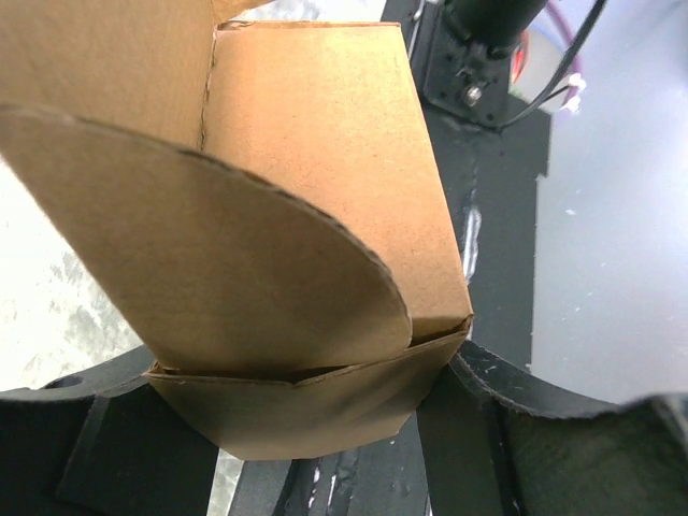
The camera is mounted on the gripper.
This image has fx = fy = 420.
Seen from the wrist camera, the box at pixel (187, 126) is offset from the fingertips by 2.7 cm to the left.
